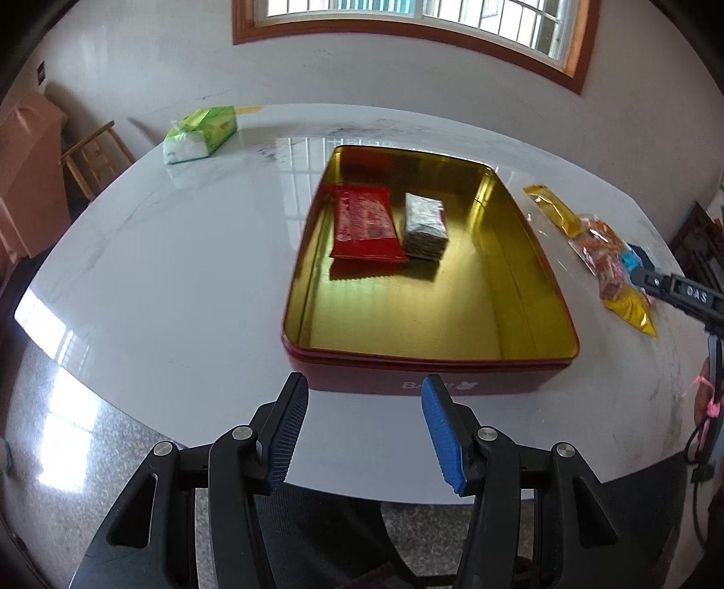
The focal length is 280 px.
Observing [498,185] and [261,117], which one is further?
[261,117]

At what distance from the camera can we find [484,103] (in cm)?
86.2

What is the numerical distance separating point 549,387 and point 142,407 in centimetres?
29.7

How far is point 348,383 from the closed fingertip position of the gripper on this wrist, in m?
0.032

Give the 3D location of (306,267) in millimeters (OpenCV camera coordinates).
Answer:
(-39, -27, 184)

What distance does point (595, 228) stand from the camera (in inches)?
11.37

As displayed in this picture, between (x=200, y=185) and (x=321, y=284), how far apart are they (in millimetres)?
252

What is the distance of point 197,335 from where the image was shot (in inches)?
7.02

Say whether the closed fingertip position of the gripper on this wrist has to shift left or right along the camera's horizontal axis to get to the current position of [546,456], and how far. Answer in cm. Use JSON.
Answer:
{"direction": "right", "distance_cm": 5.8}

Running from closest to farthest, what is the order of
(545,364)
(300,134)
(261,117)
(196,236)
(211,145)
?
(545,364) < (196,236) < (211,145) < (300,134) < (261,117)

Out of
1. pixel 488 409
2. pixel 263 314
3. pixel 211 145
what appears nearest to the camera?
pixel 488 409

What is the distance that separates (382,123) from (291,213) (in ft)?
1.131

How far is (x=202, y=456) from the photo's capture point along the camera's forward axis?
6.7cm

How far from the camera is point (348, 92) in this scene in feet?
2.966

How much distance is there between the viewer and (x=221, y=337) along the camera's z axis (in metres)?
0.179

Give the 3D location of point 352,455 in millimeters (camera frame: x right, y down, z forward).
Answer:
(-6, 84, 142)

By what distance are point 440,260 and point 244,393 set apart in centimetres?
18.7

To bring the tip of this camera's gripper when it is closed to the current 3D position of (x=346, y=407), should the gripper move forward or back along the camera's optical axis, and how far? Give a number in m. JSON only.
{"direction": "forward", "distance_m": 0.028}

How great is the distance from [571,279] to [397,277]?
0.658ft

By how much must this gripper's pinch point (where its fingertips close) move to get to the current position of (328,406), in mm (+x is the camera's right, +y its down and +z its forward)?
(-20, 25, 28)

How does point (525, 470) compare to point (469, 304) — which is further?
point (469, 304)

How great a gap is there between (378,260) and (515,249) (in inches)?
4.87

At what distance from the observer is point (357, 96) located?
3.011 feet

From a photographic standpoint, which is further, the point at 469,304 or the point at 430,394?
the point at 469,304

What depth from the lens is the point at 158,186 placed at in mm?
305

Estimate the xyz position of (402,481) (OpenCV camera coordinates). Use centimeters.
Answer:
(2.2, 9.8, 13.4)

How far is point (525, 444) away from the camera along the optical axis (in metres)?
0.145
